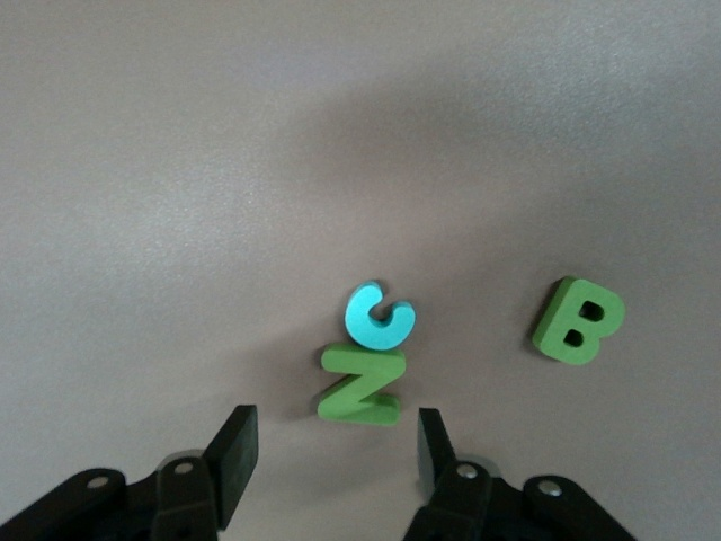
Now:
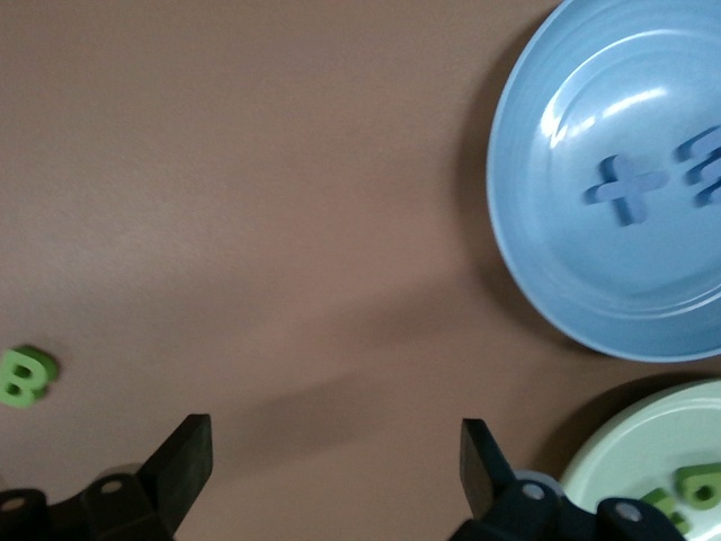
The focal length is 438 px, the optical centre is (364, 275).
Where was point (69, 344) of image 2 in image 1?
[640, 272]
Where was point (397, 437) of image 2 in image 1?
out of view
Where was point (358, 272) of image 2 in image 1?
out of view
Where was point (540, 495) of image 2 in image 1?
on the gripper
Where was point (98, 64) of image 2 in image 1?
out of view
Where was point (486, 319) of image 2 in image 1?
out of view
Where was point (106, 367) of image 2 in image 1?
[686, 305]
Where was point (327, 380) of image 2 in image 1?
out of view
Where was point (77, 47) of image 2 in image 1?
out of view
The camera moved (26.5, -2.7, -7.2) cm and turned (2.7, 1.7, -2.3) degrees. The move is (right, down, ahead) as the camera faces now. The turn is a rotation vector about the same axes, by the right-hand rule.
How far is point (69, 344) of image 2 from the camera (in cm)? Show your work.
Same point in image 1: (640, 272)
Lens distortion: small
With the camera's turn undone = (640, 272) rotated by (-2.7, -1.7, 2.3) degrees = (622, 303)
Parallax in x = 622 − 69 = 553 px
Pixels from centre = 622 − 364 = 258 px
Depth = (focal length × move right − pixels from centre × move ahead) ÷ parallax = (438 × 26.5 − 258 × (-7.2)) ÷ 553 = (11607 − (-1857.6)) ÷ 553 = 13464.6 ÷ 553 = 24.3 cm
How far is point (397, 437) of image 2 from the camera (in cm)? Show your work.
Same point in image 1: out of view, so can't triangulate
Estimated depth ≈ 25.6 cm
